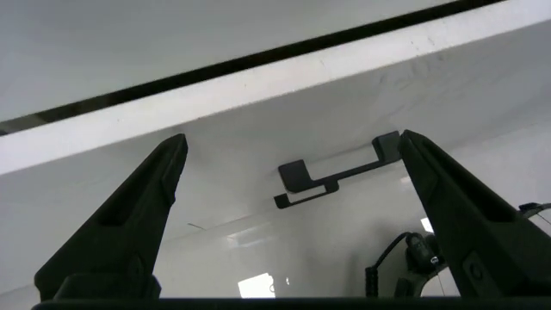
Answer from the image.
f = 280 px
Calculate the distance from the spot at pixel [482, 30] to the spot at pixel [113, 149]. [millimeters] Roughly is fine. about 183 mm
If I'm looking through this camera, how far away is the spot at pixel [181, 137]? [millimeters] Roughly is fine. about 124 mm
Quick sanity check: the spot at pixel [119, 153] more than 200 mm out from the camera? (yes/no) no
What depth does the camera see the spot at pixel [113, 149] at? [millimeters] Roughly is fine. about 125 mm
